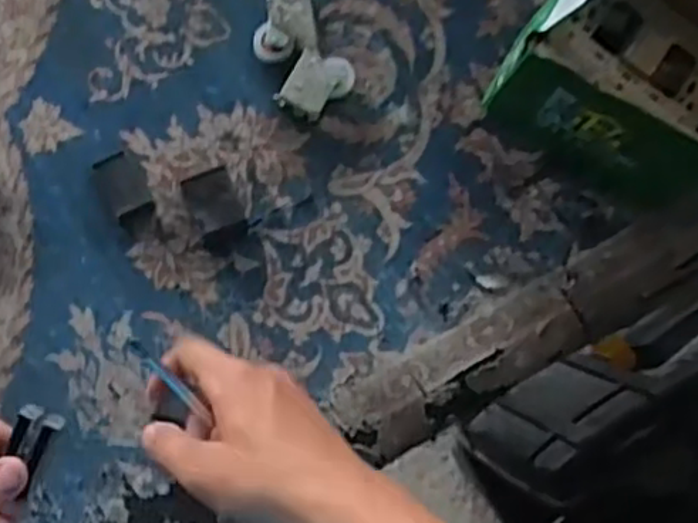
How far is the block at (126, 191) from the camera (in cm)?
54.9
